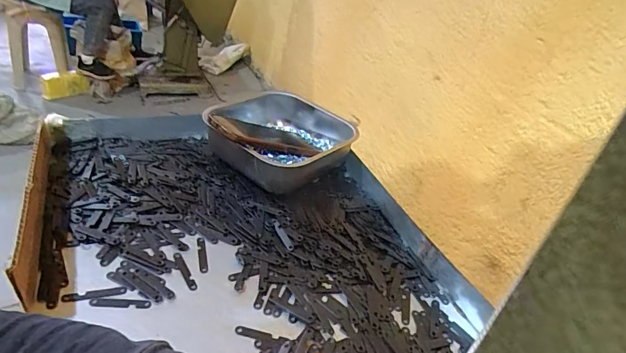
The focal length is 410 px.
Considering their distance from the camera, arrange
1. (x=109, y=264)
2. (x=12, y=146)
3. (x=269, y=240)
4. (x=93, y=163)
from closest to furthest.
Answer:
(x=109, y=264) < (x=269, y=240) < (x=93, y=163) < (x=12, y=146)

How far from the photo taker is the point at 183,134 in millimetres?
628

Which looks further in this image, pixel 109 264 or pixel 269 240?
pixel 269 240

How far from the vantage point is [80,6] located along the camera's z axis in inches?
84.03

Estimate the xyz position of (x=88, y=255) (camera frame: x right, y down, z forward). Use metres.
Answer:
(-0.227, 0.080, 0.421)

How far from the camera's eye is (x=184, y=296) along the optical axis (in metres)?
0.398

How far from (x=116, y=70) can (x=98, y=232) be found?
88.25 inches

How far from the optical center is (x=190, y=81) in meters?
2.569

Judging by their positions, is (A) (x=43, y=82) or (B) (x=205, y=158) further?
(A) (x=43, y=82)

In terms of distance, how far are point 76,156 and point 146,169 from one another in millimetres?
90

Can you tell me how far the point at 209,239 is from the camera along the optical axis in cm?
46.9

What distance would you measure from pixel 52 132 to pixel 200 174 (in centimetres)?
20.0

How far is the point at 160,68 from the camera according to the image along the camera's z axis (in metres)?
2.509

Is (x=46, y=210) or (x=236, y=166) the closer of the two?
(x=46, y=210)

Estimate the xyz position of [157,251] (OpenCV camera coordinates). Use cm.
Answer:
(-16.4, 7.9, 43.8)

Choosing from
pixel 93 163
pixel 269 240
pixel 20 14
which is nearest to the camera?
pixel 269 240

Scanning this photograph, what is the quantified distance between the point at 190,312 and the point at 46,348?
0.464 feet

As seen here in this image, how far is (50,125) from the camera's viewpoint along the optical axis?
1.785 ft

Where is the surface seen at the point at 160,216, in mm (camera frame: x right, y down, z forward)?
(-176, 46, 477)

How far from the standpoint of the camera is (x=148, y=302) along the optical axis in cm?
38.5

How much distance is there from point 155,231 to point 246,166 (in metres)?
0.144

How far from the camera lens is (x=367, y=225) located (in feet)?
1.715

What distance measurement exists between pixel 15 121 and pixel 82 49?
679 mm
